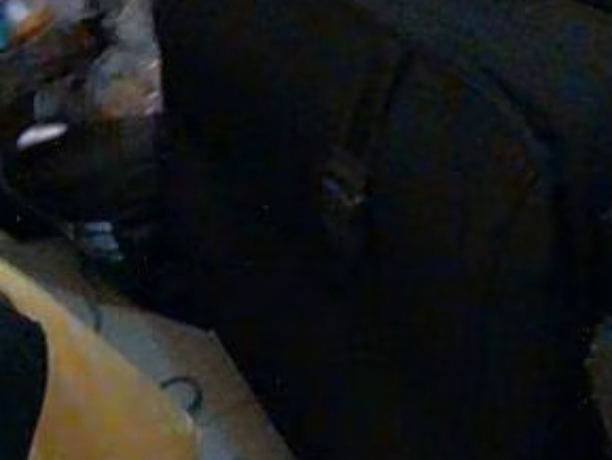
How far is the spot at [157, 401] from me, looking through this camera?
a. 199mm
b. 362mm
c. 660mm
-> c.
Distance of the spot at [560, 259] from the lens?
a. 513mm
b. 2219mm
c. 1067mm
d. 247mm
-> a.
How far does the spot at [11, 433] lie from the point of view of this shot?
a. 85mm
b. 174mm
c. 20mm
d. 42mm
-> a.
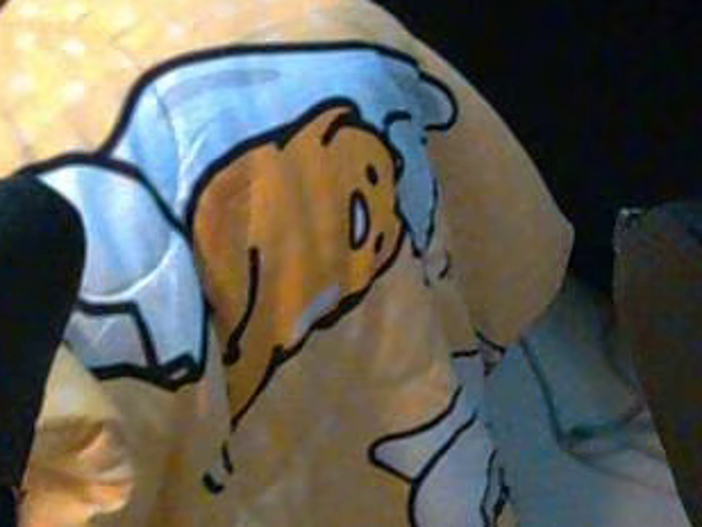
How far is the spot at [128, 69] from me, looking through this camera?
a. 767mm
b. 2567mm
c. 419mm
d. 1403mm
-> c.
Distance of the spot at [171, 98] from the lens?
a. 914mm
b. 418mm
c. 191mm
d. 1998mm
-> b.
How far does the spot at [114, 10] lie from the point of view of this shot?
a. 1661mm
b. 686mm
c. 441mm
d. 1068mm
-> c.
